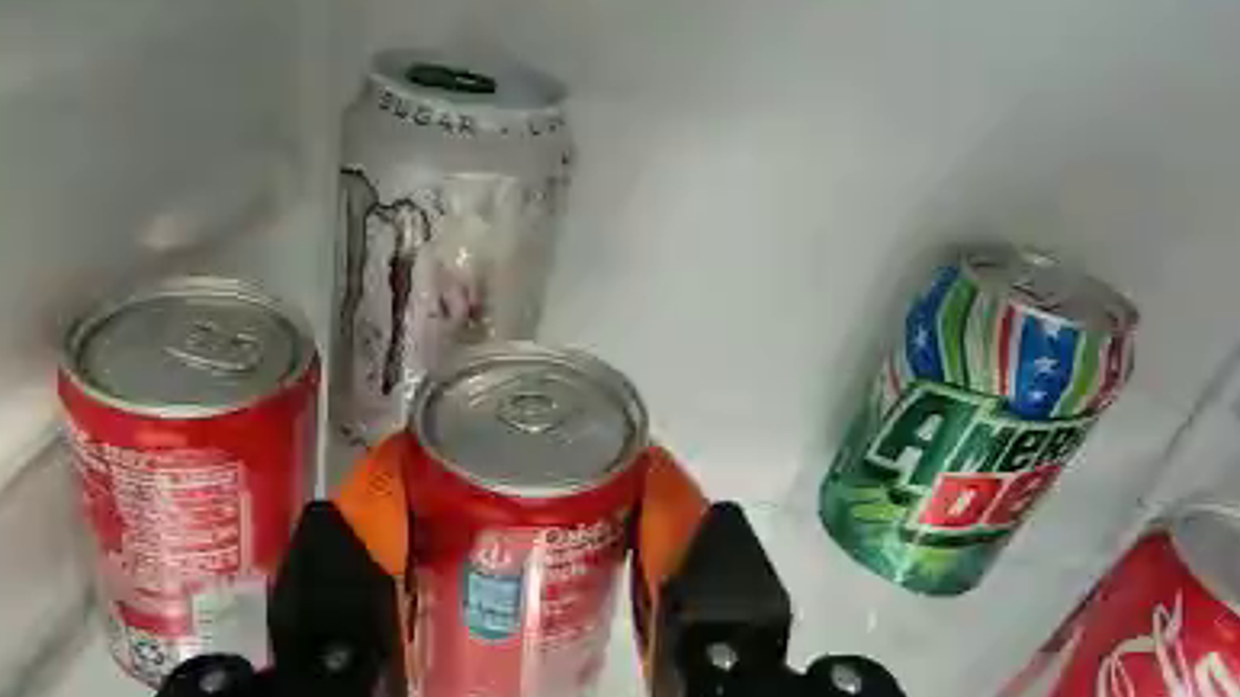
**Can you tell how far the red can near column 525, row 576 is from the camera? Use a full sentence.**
Measured from the camera, the red can near column 525, row 576 is 12.8 centimeters away.

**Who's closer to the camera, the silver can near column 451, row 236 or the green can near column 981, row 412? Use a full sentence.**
Measured from the camera, the closer of the silver can near column 451, row 236 and the green can near column 981, row 412 is the silver can.

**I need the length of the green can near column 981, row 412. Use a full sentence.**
Measured end to end, the green can near column 981, row 412 is approximately 12.5 centimeters.

